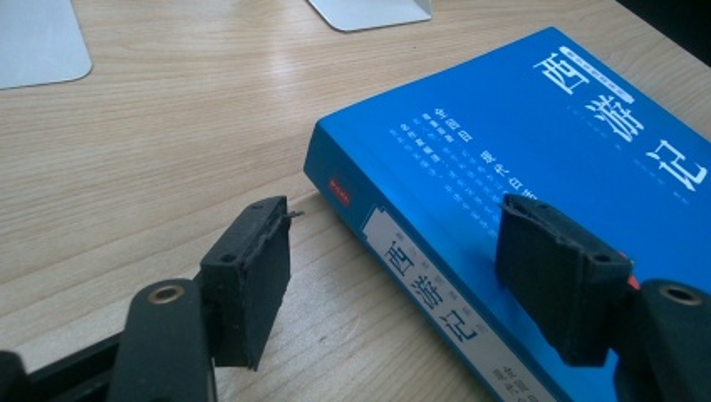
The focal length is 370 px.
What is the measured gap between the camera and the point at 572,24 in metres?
0.34

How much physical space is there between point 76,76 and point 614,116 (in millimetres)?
248

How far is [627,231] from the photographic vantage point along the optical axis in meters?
0.13

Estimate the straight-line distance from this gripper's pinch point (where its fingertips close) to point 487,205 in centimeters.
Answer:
3.4

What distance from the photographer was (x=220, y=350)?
69 mm

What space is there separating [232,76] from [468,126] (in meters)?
0.12

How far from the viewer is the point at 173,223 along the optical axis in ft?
0.45

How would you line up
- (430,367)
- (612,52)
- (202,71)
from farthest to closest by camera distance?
1. (612,52)
2. (202,71)
3. (430,367)

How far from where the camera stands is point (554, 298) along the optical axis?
71 millimetres

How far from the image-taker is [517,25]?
304mm

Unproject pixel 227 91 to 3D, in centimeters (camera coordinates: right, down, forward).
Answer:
(-6.4, -5.4, 17.9)

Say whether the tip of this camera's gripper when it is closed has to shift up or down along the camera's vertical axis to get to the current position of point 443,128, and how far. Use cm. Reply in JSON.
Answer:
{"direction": "up", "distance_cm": 3.5}

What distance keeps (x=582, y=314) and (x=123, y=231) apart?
0.14 m

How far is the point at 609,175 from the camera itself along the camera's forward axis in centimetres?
14.6

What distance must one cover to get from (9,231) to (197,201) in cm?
5.8

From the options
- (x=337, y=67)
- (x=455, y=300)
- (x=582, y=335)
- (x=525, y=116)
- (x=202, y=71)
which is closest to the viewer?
(x=582, y=335)

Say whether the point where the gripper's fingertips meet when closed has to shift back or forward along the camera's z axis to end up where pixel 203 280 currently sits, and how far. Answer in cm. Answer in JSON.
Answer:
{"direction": "back", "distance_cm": 4.7}

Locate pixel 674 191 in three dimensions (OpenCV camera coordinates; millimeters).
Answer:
(133, -4, 151)

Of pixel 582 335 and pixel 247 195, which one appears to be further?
pixel 247 195

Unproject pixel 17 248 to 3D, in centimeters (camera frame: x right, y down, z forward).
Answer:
(-11.0, 1.6, 11.8)

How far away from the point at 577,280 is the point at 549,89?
135 millimetres

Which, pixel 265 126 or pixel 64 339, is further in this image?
pixel 265 126

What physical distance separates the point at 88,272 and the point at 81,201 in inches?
1.12

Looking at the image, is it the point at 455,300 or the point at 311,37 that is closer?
the point at 455,300

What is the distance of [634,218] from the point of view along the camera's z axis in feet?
0.45

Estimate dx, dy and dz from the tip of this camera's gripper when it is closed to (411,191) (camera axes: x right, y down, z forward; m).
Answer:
(0.008, -0.010, 0.001)

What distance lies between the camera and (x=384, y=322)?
0.14 m
